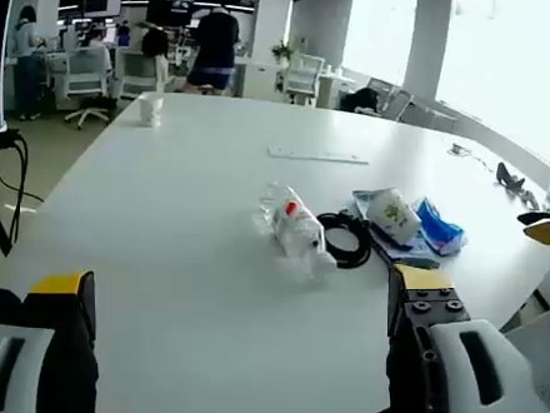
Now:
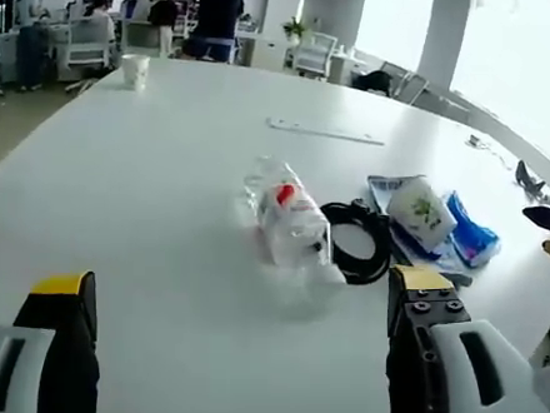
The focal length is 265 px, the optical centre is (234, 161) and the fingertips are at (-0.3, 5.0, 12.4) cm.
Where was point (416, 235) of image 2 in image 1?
[390, 233]
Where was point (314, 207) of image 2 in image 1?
[311, 216]
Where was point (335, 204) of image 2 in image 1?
[327, 214]
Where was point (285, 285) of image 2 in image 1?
[294, 272]
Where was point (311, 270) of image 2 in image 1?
[311, 260]
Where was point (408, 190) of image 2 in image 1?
[380, 200]
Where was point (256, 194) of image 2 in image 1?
[270, 210]
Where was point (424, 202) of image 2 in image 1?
[393, 207]
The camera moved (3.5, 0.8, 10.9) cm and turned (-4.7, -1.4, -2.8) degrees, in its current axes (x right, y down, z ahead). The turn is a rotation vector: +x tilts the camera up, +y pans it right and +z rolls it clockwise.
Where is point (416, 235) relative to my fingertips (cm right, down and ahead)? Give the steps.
Match in image 1: (390, 233)
Lens distortion: too large to triangulate
Estimated depth ≈ 25.3 cm
Right of the camera ≈ 21.9 cm
Down from the camera ≈ 8.9 cm
Offset = (right, down, depth) - fingertips = (21.9, 8.9, 25.3) - (-0.3, 5.0, 12.4) = (22.2, 3.9, 12.9) cm
Would closing now pinch that exact spot? no
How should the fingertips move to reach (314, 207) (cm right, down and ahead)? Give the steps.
Match in image 1: (311, 216)
Lens distortion: too large to triangulate
Estimated depth ≈ 24.1 cm
Right of the camera ≈ 7.6 cm
Down from the camera ≈ 4.3 cm
Offset = (right, down, depth) - fingertips = (7.6, 4.3, 24.1) - (-0.3, 5.0, 12.4) = (7.9, -0.7, 11.7) cm
Would closing now pinch that exact spot? no
